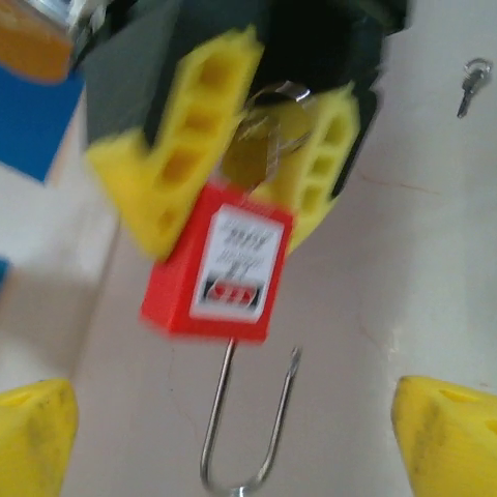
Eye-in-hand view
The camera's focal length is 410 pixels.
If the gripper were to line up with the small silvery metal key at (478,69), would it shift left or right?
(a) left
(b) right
(b)
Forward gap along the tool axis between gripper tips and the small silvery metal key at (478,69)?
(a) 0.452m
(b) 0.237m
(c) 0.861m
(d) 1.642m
(b)
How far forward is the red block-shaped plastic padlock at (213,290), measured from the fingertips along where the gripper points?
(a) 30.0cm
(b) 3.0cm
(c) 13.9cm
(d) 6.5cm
(b)
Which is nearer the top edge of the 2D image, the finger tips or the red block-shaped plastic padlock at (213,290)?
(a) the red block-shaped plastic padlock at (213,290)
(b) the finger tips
(a)
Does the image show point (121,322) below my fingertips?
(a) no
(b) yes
(a)
